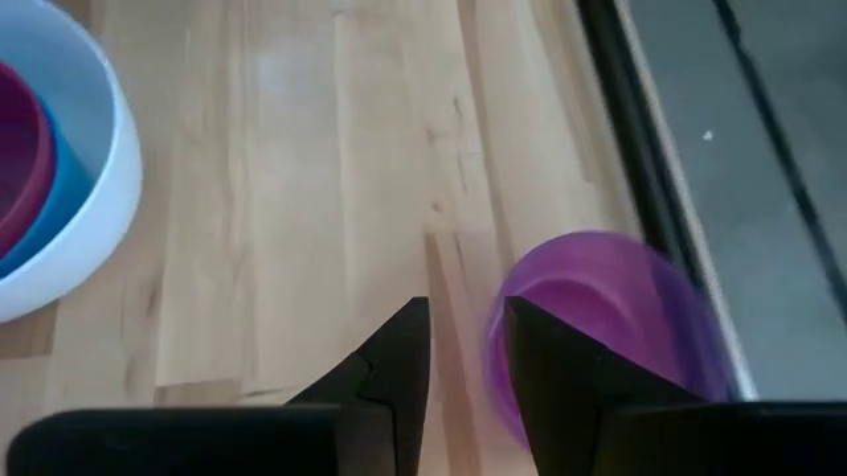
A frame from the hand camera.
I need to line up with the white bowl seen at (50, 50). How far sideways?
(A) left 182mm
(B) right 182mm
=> (A) left 182mm
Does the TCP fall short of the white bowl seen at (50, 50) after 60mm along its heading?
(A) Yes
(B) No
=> (A) Yes
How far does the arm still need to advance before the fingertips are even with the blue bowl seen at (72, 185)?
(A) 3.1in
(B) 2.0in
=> (A) 3.1in
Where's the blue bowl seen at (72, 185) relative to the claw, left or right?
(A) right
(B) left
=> (B) left
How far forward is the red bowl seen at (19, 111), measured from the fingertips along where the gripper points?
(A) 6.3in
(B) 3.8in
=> (B) 3.8in
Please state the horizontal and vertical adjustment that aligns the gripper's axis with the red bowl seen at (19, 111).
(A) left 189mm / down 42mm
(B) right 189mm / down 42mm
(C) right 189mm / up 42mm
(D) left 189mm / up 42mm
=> (D) left 189mm / up 42mm
